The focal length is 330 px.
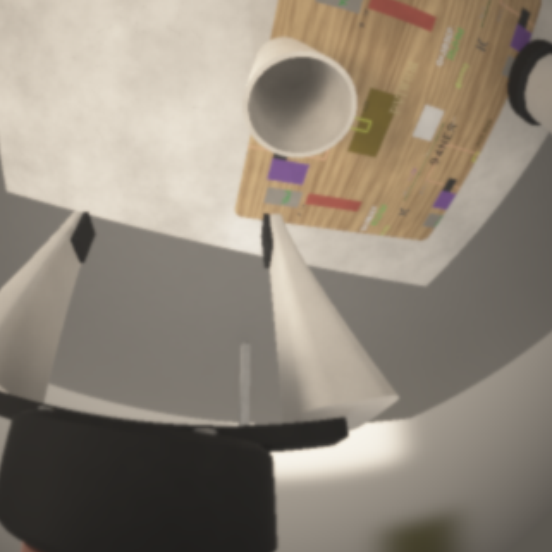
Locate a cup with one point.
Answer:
[298,100]

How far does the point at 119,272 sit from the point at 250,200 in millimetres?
1502

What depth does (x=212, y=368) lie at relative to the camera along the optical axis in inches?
104.00

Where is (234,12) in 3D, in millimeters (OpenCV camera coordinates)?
(-24, -187, 180)

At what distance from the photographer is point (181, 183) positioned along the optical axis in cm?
30.1

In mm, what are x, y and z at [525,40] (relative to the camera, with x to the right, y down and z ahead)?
(254, -196, 194)

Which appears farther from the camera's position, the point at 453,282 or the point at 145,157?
the point at 453,282

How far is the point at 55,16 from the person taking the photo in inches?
6.07

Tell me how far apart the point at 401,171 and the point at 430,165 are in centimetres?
3.5

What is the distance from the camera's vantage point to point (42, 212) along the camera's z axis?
4.070 feet

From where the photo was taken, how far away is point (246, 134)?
0.870 ft

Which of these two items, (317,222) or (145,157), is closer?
(145,157)

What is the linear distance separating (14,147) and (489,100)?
49.1cm

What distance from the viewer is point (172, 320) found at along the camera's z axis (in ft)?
6.54

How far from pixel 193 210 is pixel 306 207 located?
119 mm

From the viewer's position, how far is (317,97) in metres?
0.20

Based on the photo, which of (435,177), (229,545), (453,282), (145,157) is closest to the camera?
(229,545)

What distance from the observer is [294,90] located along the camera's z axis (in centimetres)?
22.6
